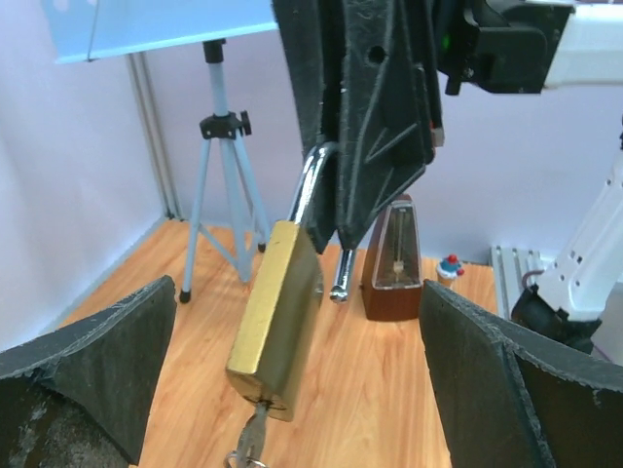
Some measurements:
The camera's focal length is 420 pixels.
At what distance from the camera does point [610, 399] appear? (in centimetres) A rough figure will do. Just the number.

6

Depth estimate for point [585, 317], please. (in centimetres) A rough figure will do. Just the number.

49

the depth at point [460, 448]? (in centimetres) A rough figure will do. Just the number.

11

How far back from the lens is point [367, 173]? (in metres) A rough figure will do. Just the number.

0.18

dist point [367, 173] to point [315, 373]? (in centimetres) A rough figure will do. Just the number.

49

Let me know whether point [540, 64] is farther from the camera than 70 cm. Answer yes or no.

No

